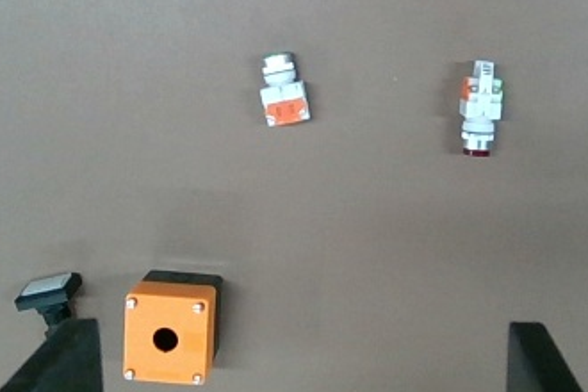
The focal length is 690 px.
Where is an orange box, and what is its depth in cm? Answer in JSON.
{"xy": [170, 307], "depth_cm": 59.1}
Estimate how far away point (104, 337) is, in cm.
65.6
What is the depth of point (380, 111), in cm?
63.3
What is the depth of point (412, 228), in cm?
64.3
